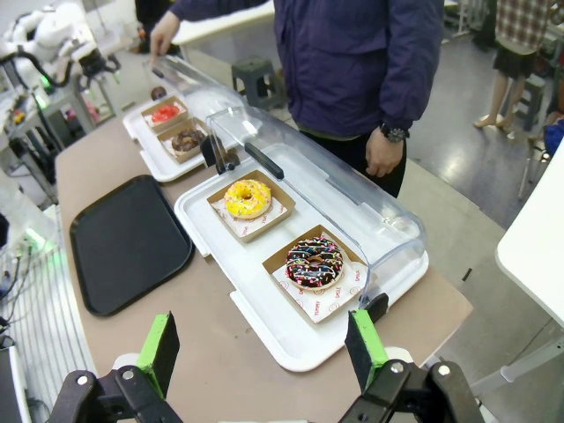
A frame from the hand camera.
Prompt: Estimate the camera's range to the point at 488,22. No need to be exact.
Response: 300 cm

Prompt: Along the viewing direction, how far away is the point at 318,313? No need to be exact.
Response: 48 cm

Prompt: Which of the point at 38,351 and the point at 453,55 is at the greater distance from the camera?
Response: the point at 453,55

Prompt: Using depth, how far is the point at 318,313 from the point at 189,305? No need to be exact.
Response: 23 cm

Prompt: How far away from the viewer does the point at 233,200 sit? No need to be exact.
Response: 62 cm

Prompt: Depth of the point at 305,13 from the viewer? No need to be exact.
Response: 58 cm

